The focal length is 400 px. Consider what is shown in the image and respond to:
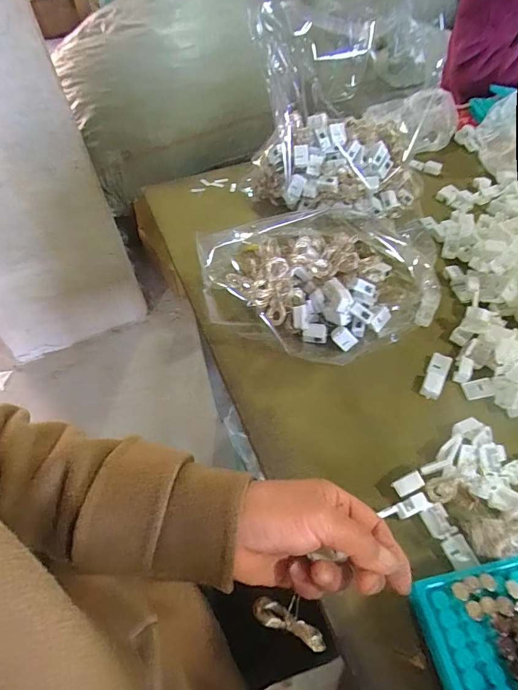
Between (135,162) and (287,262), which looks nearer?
(287,262)

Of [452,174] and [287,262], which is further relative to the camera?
[452,174]

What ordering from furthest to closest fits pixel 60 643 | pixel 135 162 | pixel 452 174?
pixel 135 162 > pixel 452 174 > pixel 60 643

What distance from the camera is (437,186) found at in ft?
2.08

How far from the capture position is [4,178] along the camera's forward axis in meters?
0.87

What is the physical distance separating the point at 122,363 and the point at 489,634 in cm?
122.6

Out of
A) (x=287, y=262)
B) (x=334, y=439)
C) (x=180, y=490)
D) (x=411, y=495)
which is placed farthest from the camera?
(x=287, y=262)

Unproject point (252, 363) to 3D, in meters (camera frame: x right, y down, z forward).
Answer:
(-0.008, 0.021, 0.448)

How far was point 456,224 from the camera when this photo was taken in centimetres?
55.4

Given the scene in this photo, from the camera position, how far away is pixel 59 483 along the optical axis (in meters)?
0.27

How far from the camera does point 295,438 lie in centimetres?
39.6

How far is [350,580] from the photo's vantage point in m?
0.28

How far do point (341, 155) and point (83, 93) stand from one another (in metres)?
0.97

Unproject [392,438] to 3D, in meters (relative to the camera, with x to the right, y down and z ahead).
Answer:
(0.130, 0.091, 0.393)

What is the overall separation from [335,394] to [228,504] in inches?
8.10

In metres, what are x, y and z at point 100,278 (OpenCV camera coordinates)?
(-0.470, -0.198, 1.177)

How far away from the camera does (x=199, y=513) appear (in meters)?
0.26

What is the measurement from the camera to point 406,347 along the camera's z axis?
45.7cm

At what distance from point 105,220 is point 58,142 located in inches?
8.64

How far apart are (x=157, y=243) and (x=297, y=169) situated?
37.91 inches

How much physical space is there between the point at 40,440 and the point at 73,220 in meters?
0.86

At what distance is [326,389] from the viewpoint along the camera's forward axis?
432 mm

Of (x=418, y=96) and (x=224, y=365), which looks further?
(x=418, y=96)
